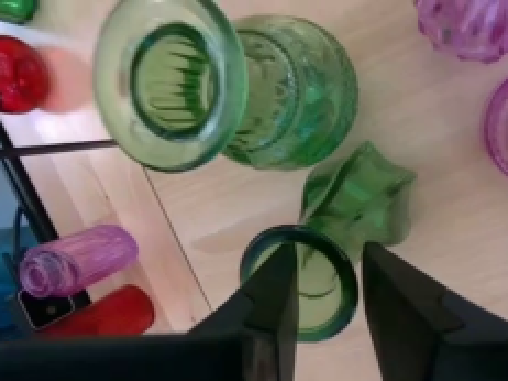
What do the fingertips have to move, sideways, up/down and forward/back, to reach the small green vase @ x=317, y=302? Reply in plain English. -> The fingertips need to go 0.2cm left, 1.2cm down and 0.3cm back.
